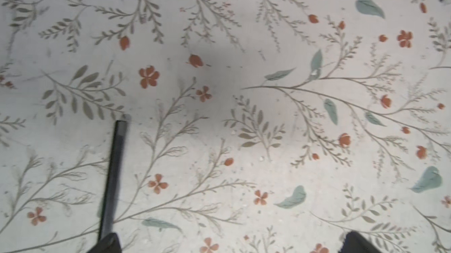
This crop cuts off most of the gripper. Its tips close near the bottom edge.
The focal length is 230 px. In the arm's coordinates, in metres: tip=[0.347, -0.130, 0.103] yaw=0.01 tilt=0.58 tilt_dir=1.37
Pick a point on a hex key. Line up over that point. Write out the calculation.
Hex key: pixel (113, 175)
Spot straight below the gripper: (214, 195)
Offset right in the image ≈ -0.077 m
Offset up in the image ≈ 0.017 m
Image right, in the arm's axes = (cos(yaw), sin(yaw)) = (cos(0.01), sin(0.01)) = (1.000, 0.010)
Image up, in the arm's axes = (-sin(yaw), cos(yaw)) = (-0.010, 1.000)
Move = offset right × image right + offset up × image up = -0.077 × (1.000, 0.010) + 0.017 × (-0.010, 1.000) = (-0.077, 0.016) m
New position = tip + move = (0.347, -0.130) + (-0.077, 0.016) = (0.270, -0.114) m
Length of the move = √((-0.077)² + 0.016²) = 0.079 m
Lined up before moving (within 0.02 m)? 0.079 ≥ 0.02, so no
